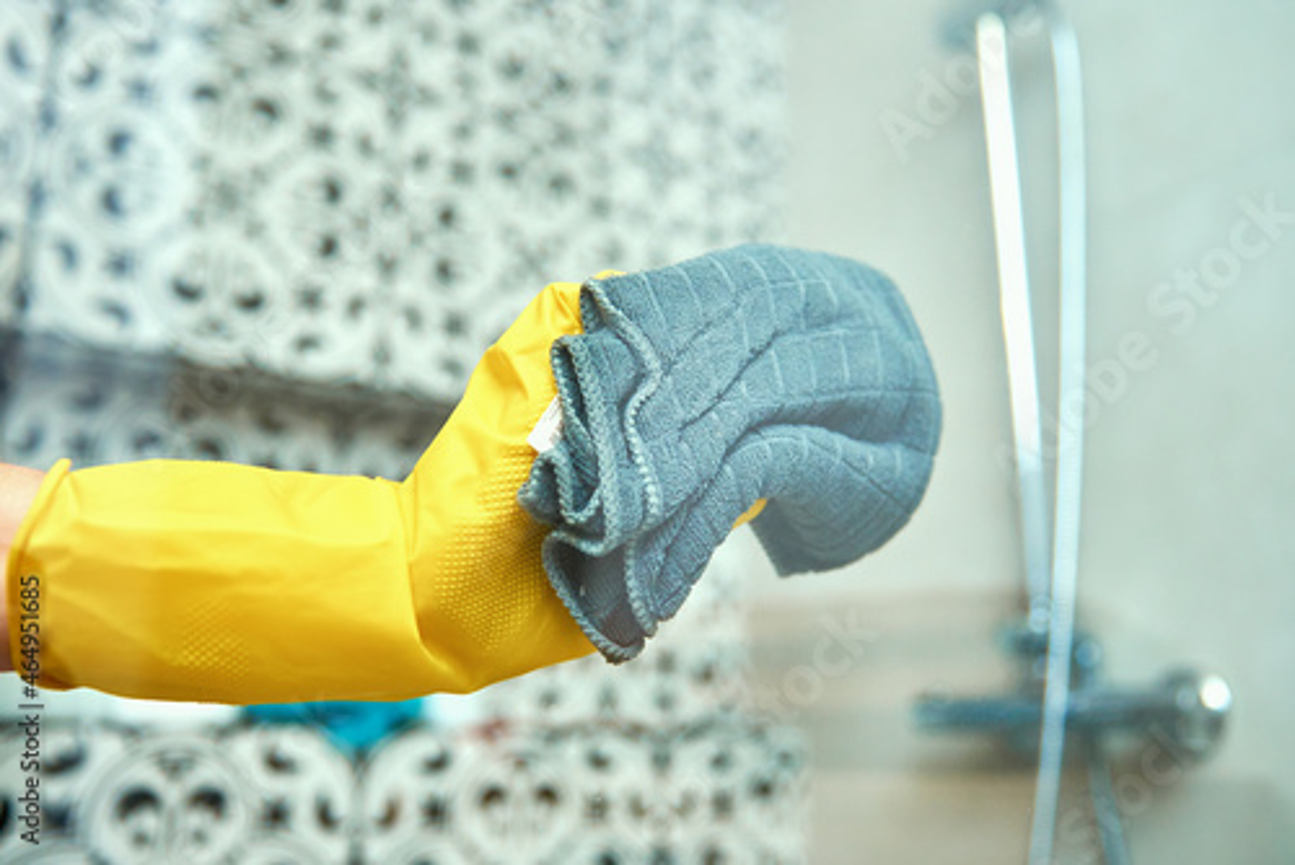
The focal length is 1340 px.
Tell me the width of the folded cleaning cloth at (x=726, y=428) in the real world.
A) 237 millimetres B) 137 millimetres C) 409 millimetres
B
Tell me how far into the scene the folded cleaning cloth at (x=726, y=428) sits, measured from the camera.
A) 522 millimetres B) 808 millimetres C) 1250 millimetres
A
